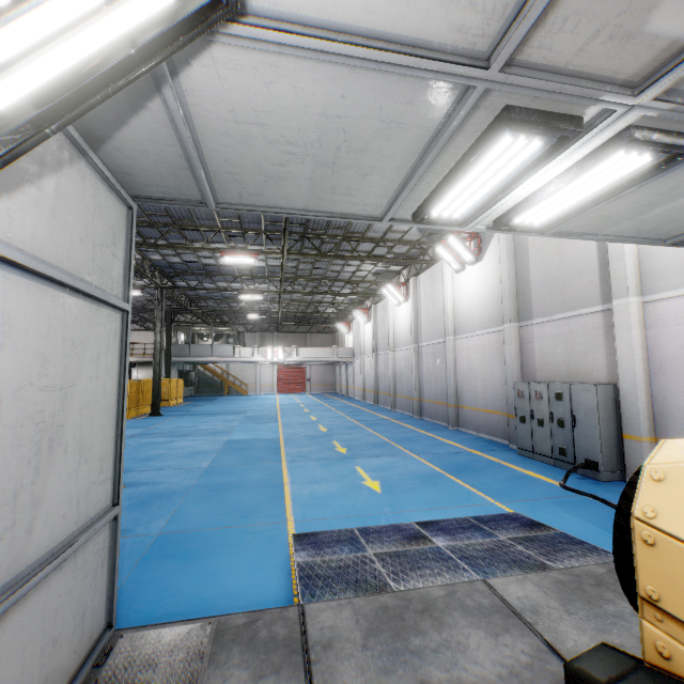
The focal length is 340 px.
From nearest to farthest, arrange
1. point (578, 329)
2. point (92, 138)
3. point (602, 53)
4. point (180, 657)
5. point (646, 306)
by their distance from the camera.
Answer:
point (602, 53)
point (92, 138)
point (180, 657)
point (646, 306)
point (578, 329)

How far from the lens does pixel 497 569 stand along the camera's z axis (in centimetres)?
402

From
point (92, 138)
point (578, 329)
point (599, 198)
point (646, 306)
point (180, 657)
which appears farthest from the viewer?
point (578, 329)

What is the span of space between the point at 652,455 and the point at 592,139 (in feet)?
7.86

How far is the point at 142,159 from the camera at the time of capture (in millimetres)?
2826

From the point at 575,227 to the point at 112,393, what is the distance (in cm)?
542

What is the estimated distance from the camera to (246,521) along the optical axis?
584 centimetres

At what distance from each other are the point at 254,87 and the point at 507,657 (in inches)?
179

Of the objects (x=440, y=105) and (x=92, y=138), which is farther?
(x=92, y=138)

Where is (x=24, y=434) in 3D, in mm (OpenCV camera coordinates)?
(-1865, 542, 2006)

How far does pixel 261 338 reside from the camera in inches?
1779

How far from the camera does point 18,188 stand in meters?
1.95

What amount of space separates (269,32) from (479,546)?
5.71m

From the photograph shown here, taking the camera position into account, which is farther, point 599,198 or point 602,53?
point 599,198

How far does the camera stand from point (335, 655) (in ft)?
9.11

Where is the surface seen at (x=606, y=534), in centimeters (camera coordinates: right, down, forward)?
(405, 295, 523)

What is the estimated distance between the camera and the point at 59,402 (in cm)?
233

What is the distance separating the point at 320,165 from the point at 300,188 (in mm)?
424

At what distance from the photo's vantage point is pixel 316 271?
2252 cm

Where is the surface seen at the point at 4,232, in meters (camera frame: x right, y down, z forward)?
(-1.82, -0.59, 1.85)

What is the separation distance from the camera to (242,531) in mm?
5441

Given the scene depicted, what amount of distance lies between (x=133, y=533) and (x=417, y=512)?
471cm

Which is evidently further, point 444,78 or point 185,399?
point 185,399
